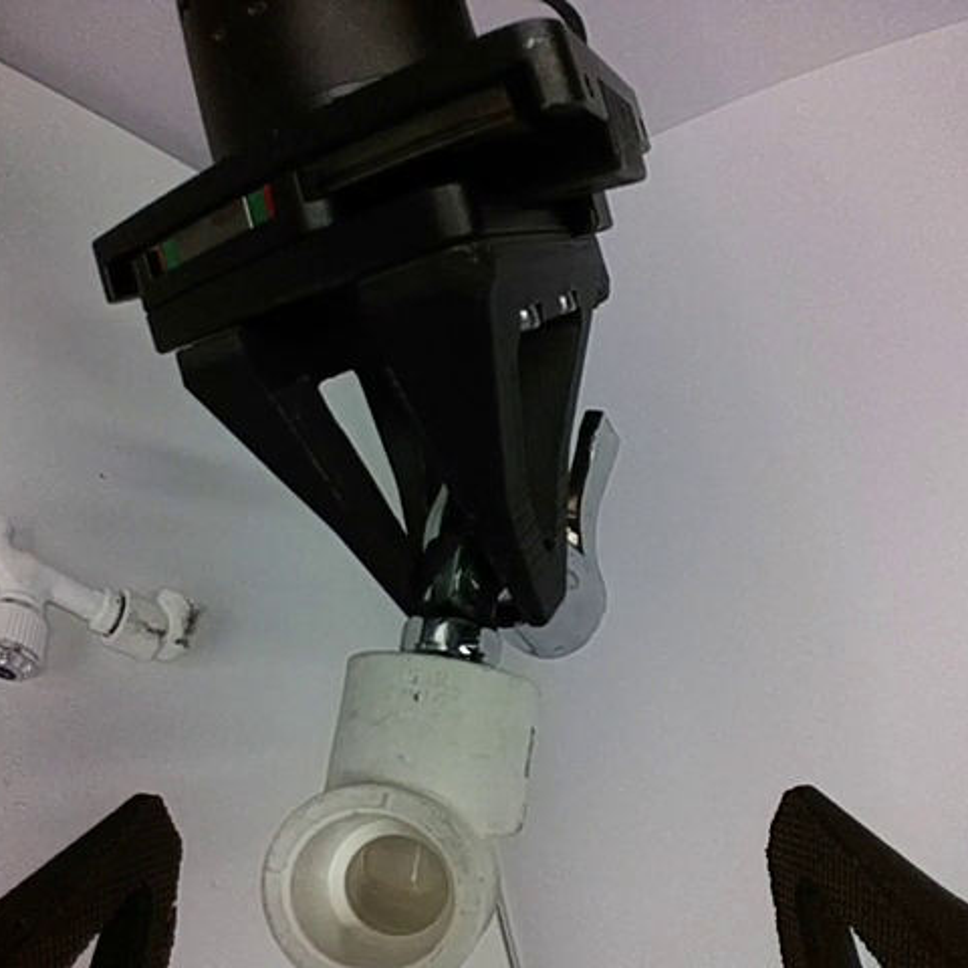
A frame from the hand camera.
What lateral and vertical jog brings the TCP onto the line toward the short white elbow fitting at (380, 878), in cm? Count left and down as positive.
(1.8, 1.6)
